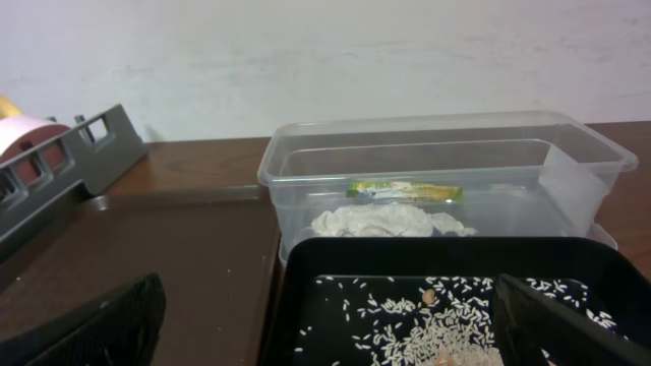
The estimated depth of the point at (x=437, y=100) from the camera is 580 mm.
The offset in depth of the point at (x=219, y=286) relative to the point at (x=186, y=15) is -223 mm.
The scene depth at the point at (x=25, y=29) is 576 mm.
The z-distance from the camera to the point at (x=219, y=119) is 633 mm.
